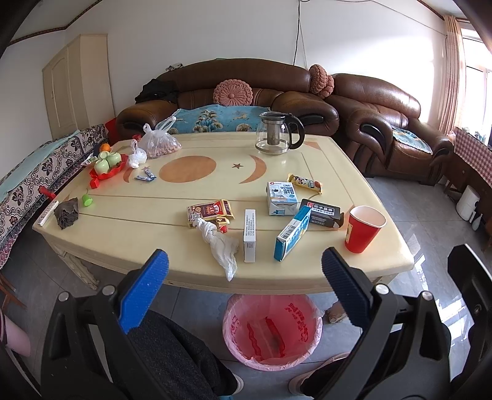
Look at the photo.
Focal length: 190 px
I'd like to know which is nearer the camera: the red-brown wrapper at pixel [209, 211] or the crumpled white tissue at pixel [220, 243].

crumpled white tissue

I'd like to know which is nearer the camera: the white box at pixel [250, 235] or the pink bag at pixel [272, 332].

white box

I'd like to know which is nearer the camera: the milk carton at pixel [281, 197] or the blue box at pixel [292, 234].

blue box

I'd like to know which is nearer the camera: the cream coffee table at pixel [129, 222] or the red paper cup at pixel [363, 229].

red paper cup

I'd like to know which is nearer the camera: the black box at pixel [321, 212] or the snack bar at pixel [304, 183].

black box

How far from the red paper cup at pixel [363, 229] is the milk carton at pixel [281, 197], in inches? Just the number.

7.8

